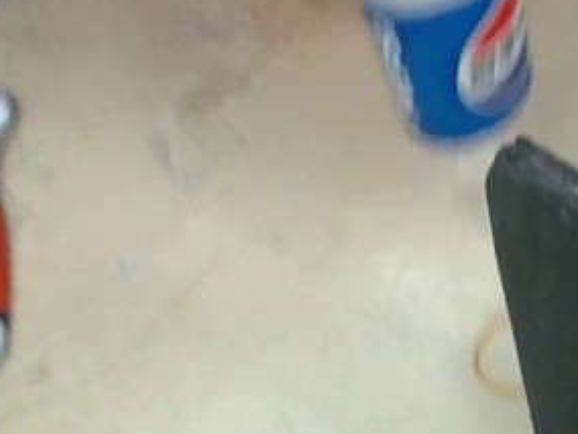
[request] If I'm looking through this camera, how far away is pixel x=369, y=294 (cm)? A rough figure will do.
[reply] 53 centimeters.
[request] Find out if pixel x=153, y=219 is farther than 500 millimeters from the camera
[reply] Yes.
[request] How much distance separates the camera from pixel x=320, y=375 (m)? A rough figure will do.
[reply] 0.50 meters.
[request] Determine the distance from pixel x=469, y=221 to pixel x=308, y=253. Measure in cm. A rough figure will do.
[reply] 10 centimeters.
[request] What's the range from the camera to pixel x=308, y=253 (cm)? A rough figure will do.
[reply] 57 centimeters.
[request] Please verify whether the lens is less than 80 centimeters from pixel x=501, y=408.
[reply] Yes.
